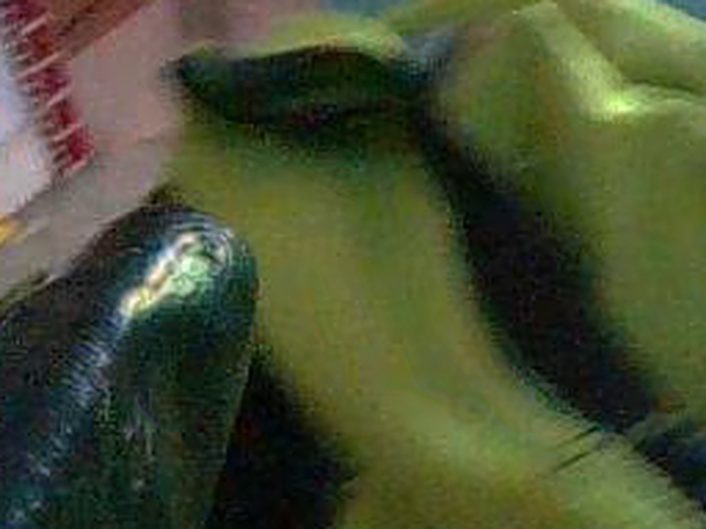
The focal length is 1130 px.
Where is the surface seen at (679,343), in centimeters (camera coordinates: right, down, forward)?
(4.9, 1.2, 16.5)

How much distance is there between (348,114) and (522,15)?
0.136 feet

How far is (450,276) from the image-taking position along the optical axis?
7.27 inches

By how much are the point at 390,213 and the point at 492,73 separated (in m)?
0.038

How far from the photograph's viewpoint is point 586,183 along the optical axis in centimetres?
19.1

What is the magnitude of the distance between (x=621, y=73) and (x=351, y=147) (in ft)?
0.306

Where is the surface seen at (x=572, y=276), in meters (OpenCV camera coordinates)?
(0.036, 0.002, 0.180)

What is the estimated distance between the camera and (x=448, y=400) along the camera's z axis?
0.153m

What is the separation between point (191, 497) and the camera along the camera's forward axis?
0.292 feet

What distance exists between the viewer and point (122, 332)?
3.11 inches

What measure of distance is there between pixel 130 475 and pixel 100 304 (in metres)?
0.012

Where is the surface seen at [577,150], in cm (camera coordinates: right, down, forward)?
(4.0, -2.0, 19.7)

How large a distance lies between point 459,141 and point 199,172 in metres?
0.060

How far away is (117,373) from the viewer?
0.076 m

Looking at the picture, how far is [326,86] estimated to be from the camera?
0.237m

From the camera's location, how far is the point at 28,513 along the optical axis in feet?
0.214

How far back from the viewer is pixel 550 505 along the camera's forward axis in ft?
0.377
